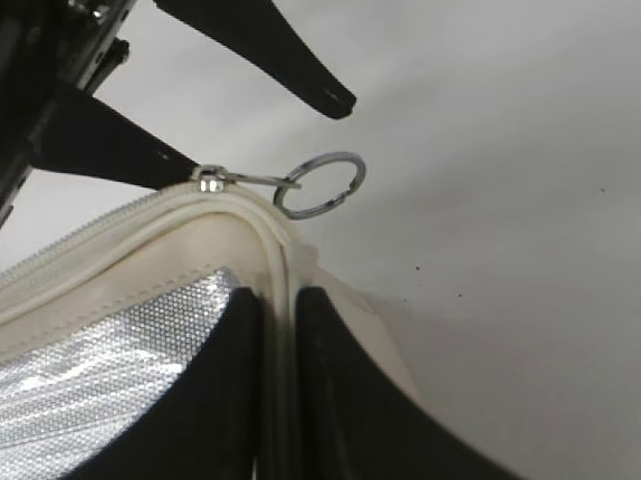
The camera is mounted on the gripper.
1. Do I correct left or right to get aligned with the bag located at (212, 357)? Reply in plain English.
With respect to the fingers, the bag located at (212, 357) is located on the left.
